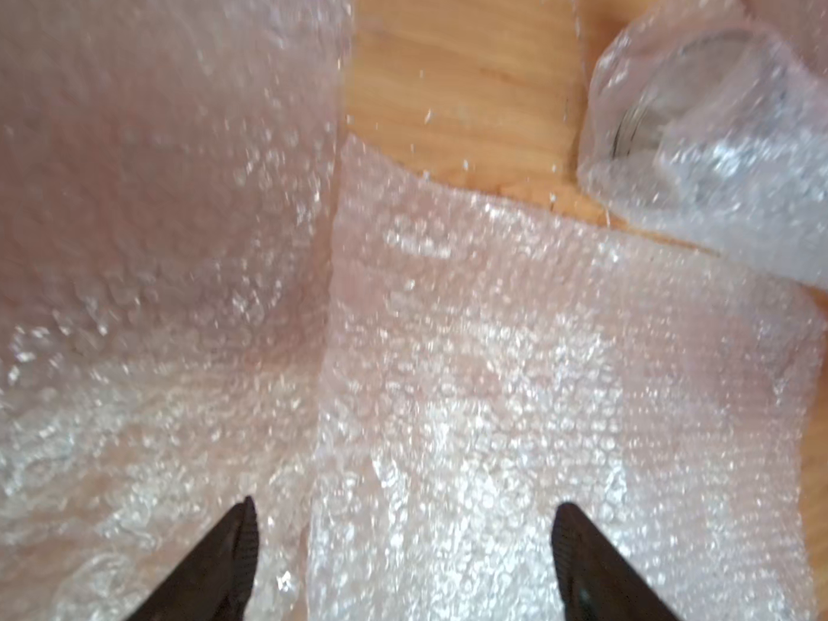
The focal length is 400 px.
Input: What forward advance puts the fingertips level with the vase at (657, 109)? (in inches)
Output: 7.0 inches
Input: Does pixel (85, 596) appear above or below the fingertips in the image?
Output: below
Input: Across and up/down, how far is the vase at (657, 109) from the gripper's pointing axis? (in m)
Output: 0.139 meters right, then 0.076 meters up
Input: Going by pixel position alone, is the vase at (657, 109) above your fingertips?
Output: yes
